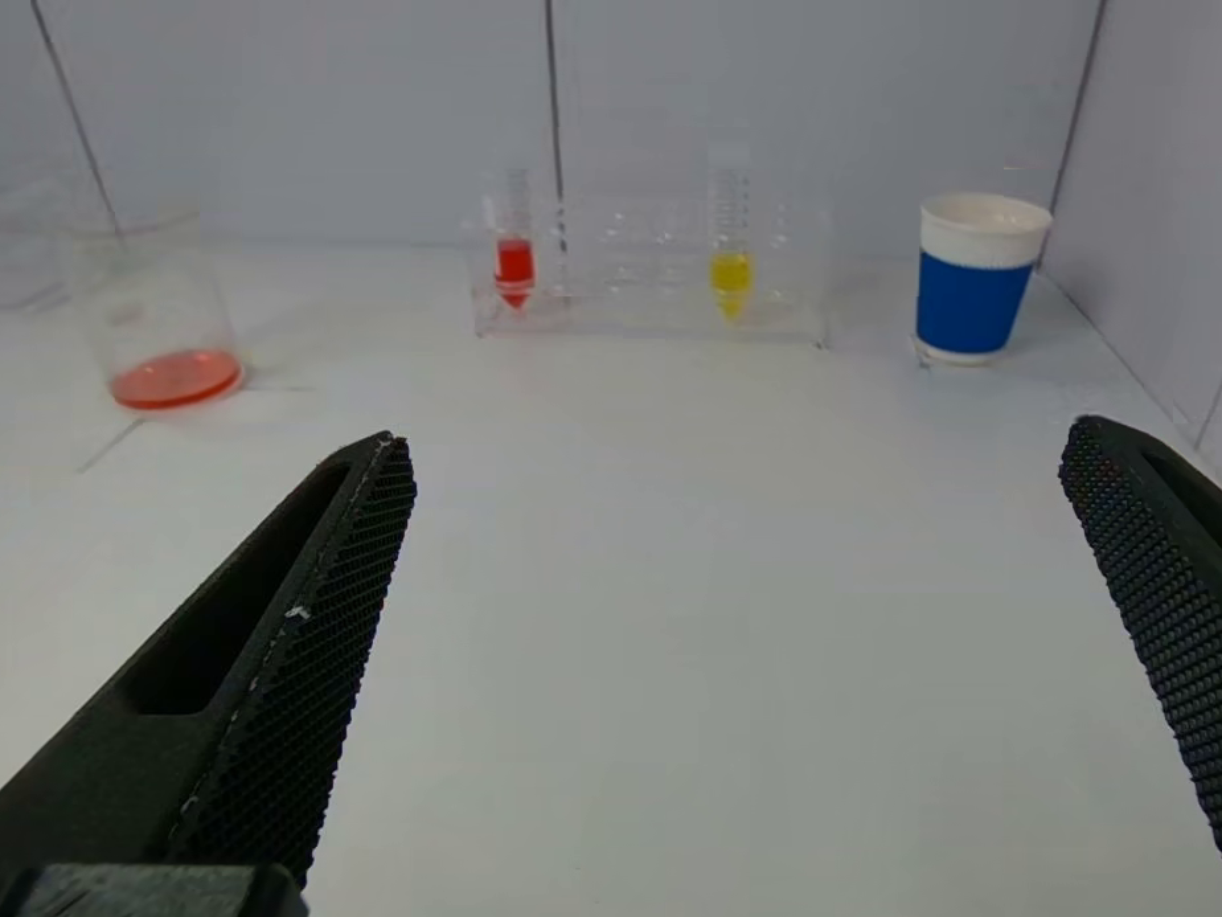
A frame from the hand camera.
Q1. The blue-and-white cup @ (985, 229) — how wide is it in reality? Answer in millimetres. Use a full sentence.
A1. Edge to edge, the blue-and-white cup @ (985, 229) spans 63 mm.

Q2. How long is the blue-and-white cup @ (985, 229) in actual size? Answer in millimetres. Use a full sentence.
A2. Tip to tip, the blue-and-white cup @ (985, 229) measures about 111 mm.

